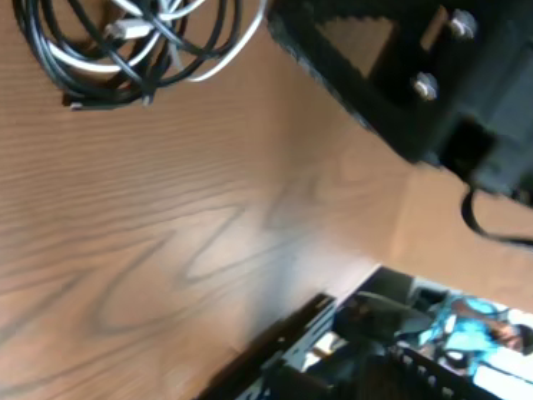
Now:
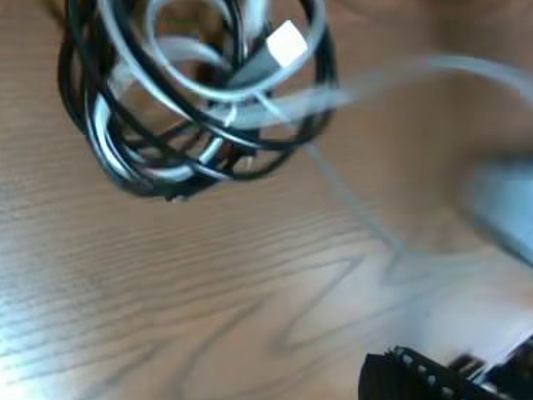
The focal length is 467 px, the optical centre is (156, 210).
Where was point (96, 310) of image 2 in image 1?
[28, 237]
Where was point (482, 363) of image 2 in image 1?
[333, 299]
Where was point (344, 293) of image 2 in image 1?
[233, 234]
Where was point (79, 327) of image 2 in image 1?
[11, 254]
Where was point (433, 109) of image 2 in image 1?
[306, 78]
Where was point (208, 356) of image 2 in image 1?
[123, 286]
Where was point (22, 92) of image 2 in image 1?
out of view
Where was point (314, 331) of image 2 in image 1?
[209, 268]
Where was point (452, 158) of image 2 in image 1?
[317, 122]
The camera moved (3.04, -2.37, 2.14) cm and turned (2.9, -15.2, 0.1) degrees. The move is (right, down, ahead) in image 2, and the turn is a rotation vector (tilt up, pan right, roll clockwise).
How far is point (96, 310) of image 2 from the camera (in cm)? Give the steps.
In image 1: (28, 237)
Lens distortion: small
Without the rotation = (28, 237) rotated by (-2.9, 15.2, -0.1) degrees = (155, 260)
Disparity in x = 155 - 96 = 59 px
Pixels from centre = 155 - 156 = -1 px
Depth = (focal length * move right - pixels from centre * move ahead) / disparity = (467 * 3.04 - (-1) * 2.14) / 59 = (1419.68 - (-2.14)) / 59 = 1421.82 / 59 = 24.1 cm
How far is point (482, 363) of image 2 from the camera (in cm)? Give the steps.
In image 1: (333, 299)
Lens distortion: small
Without the rotation = (333, 299) rotated by (-2.9, 15.2, -0.1) degrees = (498, 339)
Disparity in y = 339 - 363 = -24 px
Pixels from centre = 339 - 210 = 129 px
Depth = (focal length * move down - pixels from centre * move ahead) / disparity = (467 * (-2.37) - 129 * 2.14) / (-24) = (-1106.79 - 276.06) / (-24) = -1382.85 / (-24) = 57.6 cm
